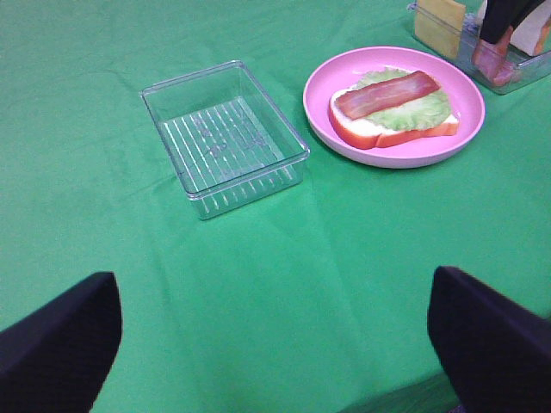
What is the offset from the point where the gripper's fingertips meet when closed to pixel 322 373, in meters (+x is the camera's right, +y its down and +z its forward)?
(0.039, 0.116, 0.218)

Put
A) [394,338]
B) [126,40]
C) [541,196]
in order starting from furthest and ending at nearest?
[126,40] > [541,196] > [394,338]

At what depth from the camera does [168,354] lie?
1.160ft

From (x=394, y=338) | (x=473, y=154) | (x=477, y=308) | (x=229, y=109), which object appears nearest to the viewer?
(x=477, y=308)

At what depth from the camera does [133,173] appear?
48.8 centimetres

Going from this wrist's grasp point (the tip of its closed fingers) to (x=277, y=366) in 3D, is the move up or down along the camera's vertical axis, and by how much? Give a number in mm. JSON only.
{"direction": "down", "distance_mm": 113}

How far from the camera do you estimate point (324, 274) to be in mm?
395

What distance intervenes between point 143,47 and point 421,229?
49.3 centimetres

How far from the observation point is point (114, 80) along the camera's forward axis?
606 millimetres

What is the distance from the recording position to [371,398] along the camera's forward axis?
32.7 cm

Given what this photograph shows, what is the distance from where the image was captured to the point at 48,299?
0.390m

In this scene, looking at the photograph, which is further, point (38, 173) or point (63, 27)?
point (63, 27)

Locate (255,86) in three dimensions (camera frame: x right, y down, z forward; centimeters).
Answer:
(-2.2, -12.1, 50.8)

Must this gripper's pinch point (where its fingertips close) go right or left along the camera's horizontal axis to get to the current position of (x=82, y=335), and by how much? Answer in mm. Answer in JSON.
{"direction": "left", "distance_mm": 44}

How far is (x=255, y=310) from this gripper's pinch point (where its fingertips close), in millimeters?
266

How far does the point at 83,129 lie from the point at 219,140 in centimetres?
17.8

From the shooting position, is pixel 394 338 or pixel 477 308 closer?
pixel 477 308

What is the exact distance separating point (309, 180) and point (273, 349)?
0.189 meters

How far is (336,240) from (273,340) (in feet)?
0.378

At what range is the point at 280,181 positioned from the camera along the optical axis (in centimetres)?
44.8

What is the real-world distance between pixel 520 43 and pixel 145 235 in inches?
22.23

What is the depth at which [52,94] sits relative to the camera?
590 millimetres

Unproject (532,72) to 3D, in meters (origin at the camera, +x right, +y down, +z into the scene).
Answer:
(0.330, -0.147, 0.548)

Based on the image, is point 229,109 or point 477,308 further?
point 229,109

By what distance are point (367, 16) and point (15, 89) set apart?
1.772 feet

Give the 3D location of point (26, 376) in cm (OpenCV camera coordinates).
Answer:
(-4.4, 3.4, 7.7)

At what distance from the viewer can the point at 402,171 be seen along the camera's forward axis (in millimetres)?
474
